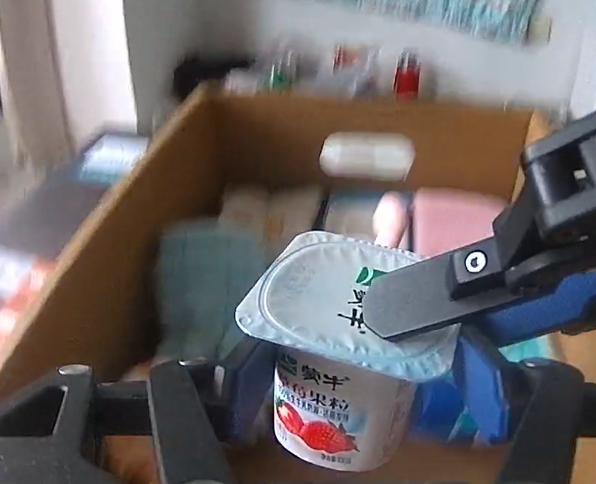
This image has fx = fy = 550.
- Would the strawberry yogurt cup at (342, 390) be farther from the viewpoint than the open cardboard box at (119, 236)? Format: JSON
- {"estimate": false}
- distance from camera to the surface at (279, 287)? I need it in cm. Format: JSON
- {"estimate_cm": 16.6}
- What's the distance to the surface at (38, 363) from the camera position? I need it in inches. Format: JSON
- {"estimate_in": 10.5}
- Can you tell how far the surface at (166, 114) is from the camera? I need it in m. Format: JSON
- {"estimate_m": 1.771}
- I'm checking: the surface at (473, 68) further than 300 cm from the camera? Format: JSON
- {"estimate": false}
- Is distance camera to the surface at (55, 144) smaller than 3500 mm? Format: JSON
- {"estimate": true}
